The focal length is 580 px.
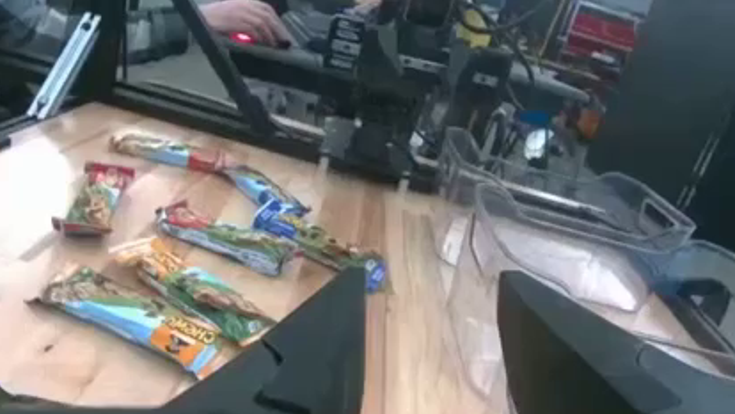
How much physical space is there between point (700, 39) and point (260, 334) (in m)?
4.614

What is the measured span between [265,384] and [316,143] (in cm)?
72.0

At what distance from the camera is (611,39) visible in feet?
16.044

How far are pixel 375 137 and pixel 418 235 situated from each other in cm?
17.6

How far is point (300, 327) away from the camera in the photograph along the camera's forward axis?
7.9cm

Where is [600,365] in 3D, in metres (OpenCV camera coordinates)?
(0.028, 0.019, 0.068)

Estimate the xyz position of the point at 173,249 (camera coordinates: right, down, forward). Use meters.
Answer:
(-0.157, 0.034, 0.468)

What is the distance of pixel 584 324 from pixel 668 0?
5218 mm

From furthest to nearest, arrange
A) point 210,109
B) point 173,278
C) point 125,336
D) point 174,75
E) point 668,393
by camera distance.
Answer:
point 174,75, point 210,109, point 173,278, point 125,336, point 668,393

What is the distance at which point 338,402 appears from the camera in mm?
75

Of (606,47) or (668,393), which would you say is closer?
(668,393)

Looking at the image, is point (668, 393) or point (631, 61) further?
point (631, 61)

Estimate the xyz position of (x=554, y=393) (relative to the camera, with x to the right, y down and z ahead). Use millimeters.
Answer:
(26, 26, 79)

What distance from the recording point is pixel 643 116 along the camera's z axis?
176.42 inches

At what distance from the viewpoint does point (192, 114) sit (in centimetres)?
76.0

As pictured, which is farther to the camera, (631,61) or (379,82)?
(631,61)

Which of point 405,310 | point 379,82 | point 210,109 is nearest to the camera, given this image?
point 405,310

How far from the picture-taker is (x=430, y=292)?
525 millimetres

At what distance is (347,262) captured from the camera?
1.648 ft

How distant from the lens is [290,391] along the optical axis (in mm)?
63

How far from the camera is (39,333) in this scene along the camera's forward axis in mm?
342

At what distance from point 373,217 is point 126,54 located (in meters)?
0.415

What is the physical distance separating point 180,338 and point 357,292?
0.934ft
